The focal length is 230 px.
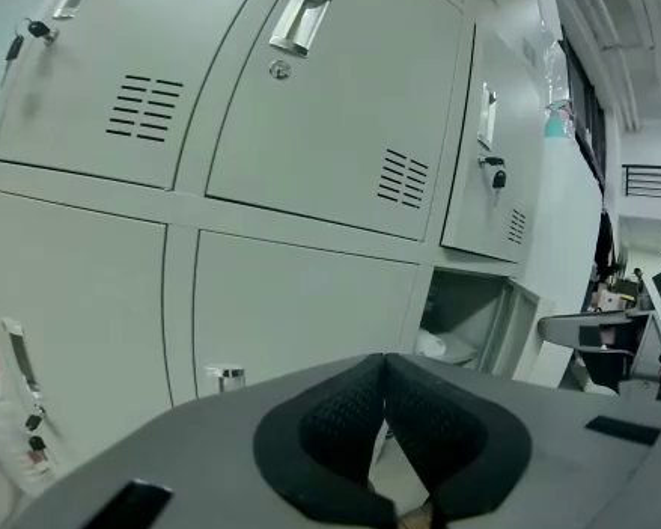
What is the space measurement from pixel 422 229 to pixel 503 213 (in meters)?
0.188

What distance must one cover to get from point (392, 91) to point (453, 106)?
0.367 ft

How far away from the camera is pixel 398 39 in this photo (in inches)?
8.29

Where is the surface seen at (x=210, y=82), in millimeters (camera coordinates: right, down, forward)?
(-126, -170, 177)

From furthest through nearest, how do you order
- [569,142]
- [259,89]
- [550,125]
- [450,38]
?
[550,125], [569,142], [450,38], [259,89]

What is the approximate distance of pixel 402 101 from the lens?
0.772 ft

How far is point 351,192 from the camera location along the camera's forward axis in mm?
247

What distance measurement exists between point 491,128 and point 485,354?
0.518 metres

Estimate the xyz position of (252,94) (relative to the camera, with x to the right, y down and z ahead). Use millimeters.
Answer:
(-85, -164, 192)

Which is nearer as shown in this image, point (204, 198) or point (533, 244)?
point (204, 198)

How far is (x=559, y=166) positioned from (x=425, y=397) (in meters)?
0.621

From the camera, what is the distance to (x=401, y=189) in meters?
0.263

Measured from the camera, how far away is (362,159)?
24.0cm

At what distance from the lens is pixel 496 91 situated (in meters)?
0.260

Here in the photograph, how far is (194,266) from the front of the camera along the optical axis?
0.715ft

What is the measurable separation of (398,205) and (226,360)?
27.2 cm

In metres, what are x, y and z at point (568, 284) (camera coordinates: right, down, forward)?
(0.696, 0.077, 0.454)

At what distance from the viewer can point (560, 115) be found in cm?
37.4

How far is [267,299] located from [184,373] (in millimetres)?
132

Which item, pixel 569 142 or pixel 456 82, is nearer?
pixel 456 82

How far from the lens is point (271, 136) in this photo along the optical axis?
209mm

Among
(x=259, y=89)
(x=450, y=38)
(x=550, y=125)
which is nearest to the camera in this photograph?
(x=259, y=89)

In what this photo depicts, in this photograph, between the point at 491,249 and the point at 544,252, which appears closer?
the point at 491,249
